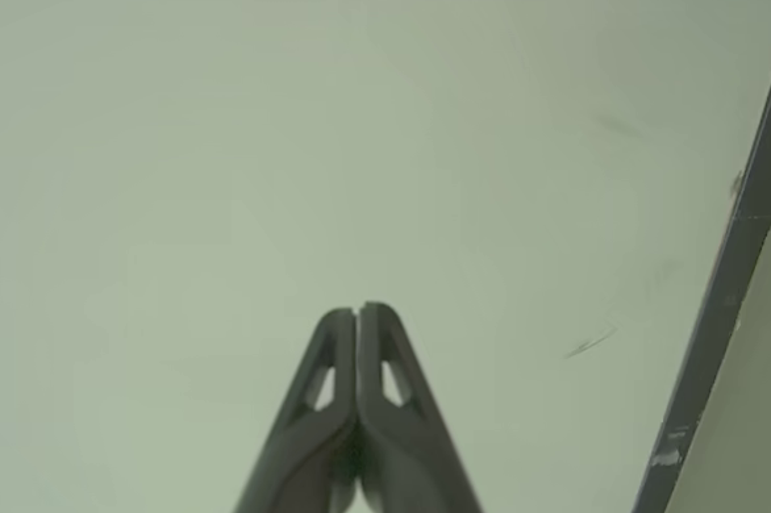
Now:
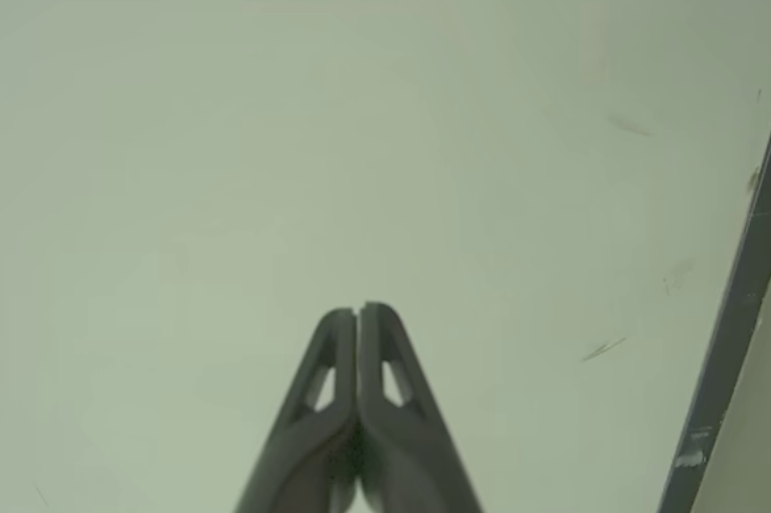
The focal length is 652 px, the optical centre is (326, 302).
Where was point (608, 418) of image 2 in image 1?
[588, 416]
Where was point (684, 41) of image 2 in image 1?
[674, 43]
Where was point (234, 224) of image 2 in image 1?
[222, 211]
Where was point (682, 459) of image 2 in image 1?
[658, 458]
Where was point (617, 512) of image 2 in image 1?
[594, 509]
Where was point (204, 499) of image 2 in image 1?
[185, 487]
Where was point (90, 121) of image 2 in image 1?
[78, 103]
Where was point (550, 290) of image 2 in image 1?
[534, 286]
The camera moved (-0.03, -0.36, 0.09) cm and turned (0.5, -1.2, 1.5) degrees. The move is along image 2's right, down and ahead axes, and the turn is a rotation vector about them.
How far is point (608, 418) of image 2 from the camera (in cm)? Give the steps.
Match in image 1: (588, 416)
Lens distortion: small
Corrected for the turn = (588, 416) rotated by (-0.5, 1.2, -1.5) degrees = (607, 416)
Disparity in y = 416 - 418 = -2 px, too small to triangulate
Estimated depth ≈ 78.4 cm
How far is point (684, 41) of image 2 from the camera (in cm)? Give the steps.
Match in image 1: (674, 43)
Lens distortion: small
Corrected for the turn = (674, 43) rotated by (-0.5, 1.2, -1.5) degrees = (684, 37)
Disparity in y = 37 - 41 = -4 px, too small to triangulate
Estimated depth ≈ 52.4 cm
